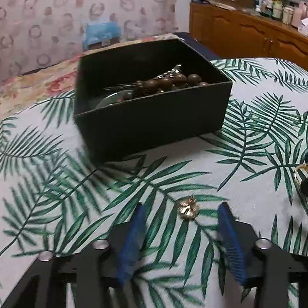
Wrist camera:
open gripper how much for the small gold earring at <187, 210> in millimetres? No need to be exact.
approx. 16mm
From where the camera stands, is the leaf-print cloth at <245, 139> or the wooden sideboard at <277, 38> closer?
the leaf-print cloth
Quick one: depth of the small gold earring at <187, 210> in millimetres? No need to be exact.
approx. 136mm
